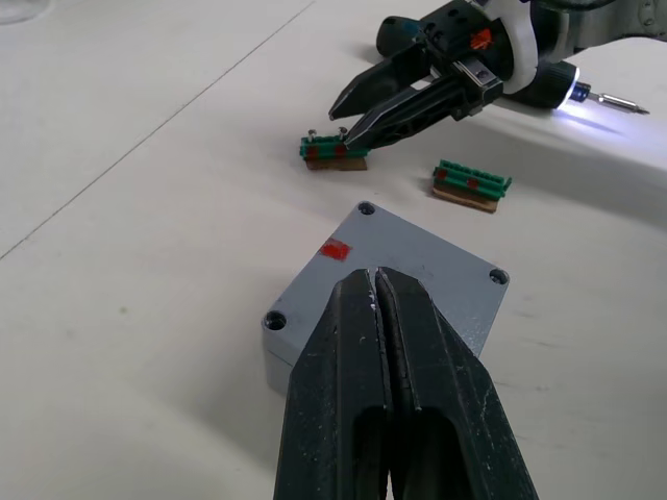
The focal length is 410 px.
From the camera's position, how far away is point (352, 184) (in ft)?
0.84

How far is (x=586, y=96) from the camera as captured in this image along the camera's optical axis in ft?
1.10

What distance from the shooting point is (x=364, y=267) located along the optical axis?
159 millimetres

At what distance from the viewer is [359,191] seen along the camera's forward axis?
0.25 metres

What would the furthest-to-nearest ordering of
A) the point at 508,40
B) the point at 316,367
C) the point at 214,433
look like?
the point at 508,40 → the point at 214,433 → the point at 316,367

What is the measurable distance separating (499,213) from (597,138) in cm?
13.6

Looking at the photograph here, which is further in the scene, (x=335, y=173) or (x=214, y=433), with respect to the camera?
(x=335, y=173)

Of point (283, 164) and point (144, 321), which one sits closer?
point (144, 321)

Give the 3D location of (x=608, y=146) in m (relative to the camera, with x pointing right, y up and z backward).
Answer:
(0.213, 0.079, -0.313)

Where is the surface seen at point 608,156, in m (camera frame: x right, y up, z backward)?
(0.207, 0.069, -0.304)

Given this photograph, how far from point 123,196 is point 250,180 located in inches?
2.86

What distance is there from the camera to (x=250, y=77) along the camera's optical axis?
0.32 m

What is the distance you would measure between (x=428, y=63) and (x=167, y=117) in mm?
178

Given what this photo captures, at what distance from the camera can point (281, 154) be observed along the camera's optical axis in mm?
269

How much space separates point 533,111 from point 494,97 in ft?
0.43

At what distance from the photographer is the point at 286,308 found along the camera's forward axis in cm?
14.1

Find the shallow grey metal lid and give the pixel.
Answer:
(401,265)

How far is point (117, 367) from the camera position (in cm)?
16.9
